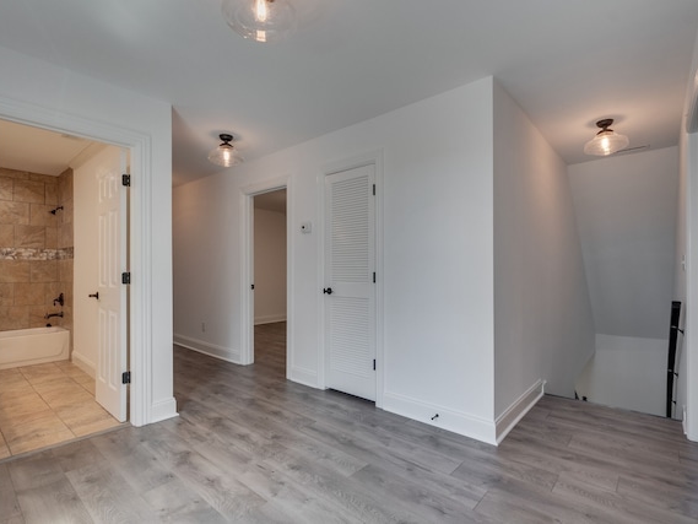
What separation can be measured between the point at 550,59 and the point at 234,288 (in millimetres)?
3873

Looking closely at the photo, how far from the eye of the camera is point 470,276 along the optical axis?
8.05 feet

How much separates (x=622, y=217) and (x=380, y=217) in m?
3.63

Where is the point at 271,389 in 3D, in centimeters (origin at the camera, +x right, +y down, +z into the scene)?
(-75, 125, 348)

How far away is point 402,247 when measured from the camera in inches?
111

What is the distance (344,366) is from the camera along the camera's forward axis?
3309 millimetres

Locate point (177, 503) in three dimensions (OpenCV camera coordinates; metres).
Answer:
(-0.85, 1.21, 1.80)

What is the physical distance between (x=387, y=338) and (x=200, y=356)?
3028 millimetres

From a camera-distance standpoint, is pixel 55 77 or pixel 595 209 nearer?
pixel 55 77

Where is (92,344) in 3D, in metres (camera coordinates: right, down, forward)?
(-2.74, 0.88, 3.92)

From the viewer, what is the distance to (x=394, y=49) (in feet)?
6.92

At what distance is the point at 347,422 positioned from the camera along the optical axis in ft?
8.90

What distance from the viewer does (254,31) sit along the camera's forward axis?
1.61 meters

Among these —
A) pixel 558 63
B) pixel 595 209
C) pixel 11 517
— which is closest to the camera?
pixel 11 517

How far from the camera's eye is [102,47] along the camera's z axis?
84.9 inches

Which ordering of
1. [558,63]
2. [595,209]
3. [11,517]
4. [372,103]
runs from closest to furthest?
[11,517] < [558,63] < [372,103] < [595,209]

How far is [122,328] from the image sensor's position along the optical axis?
2763mm

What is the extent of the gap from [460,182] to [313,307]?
190cm

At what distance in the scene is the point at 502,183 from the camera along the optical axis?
2.51 meters

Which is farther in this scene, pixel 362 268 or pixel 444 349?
pixel 362 268

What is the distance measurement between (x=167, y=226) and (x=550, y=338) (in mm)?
3754

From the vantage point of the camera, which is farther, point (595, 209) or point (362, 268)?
point (595, 209)

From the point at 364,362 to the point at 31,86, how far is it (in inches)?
119
